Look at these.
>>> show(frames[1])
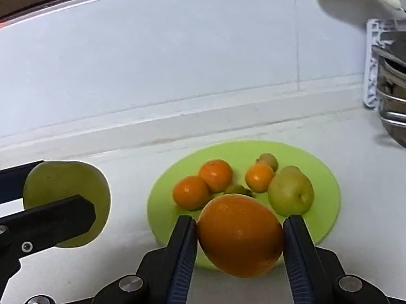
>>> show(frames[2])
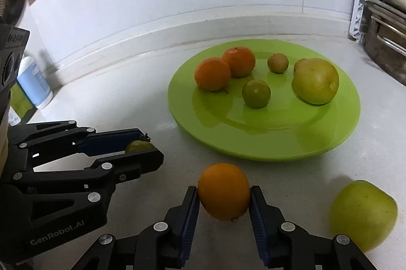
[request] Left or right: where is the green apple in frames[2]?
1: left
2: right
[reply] 2
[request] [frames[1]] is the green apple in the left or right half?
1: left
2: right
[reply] 2
